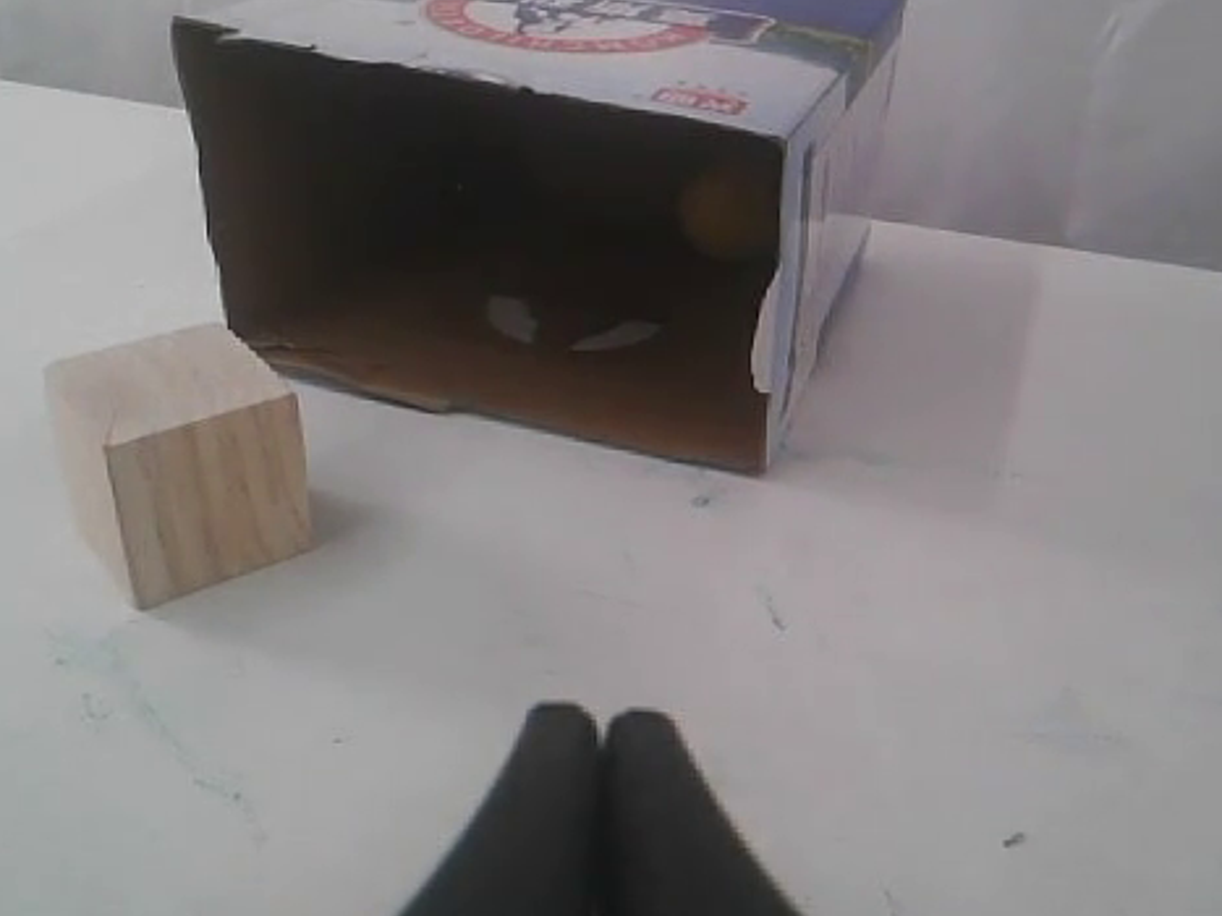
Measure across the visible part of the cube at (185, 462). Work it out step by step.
True size ~ 8.2 cm
Opposite edges: (155, 339), (215, 583)
Size in the image = sqrt((215 - 155)**2 + (583 - 339)**2) = 251 px
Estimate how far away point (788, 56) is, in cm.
48.4
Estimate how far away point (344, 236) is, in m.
0.586
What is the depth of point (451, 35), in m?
0.486
